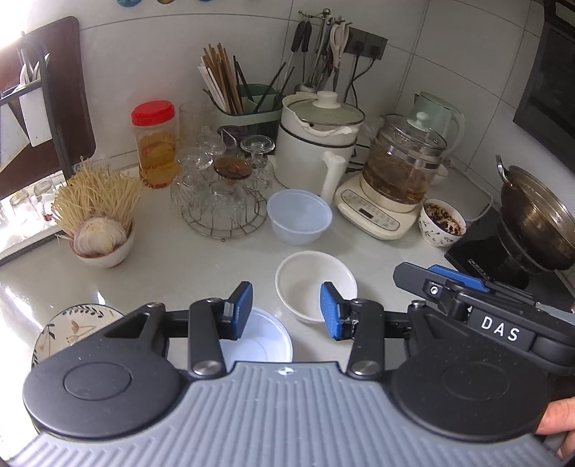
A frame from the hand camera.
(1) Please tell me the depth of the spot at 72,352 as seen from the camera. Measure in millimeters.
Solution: Somewhere near 52 millimeters.
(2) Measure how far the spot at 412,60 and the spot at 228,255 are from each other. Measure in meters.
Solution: Estimated: 1.029 meters.
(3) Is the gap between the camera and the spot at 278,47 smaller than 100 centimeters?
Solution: yes
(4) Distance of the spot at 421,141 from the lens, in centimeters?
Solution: It's about 44.2 centimeters away.
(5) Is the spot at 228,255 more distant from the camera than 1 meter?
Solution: no
